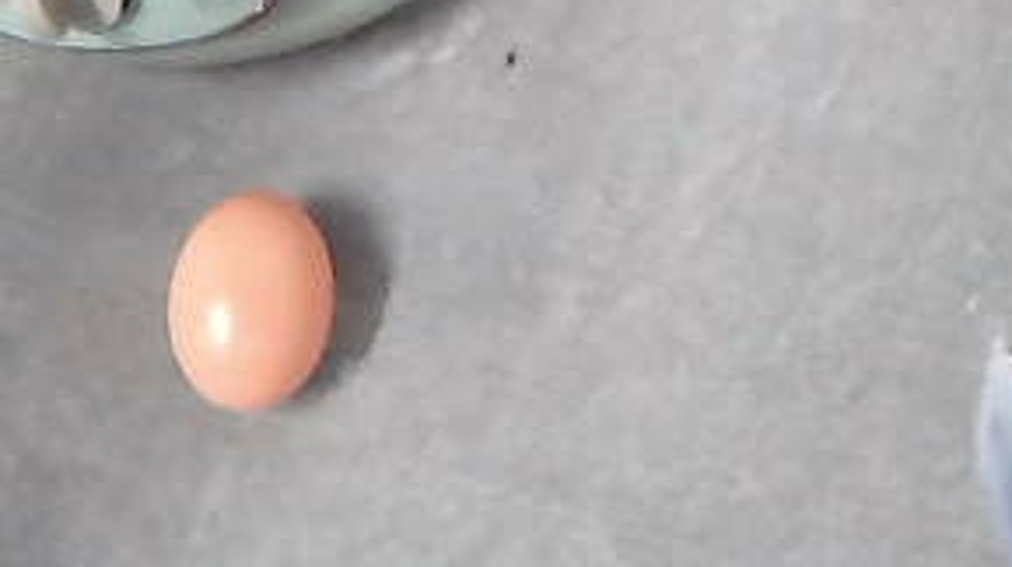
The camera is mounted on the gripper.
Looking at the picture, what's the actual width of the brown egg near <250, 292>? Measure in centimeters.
About 4.3 cm across.

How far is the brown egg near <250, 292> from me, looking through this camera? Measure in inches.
Around 15.9 in.

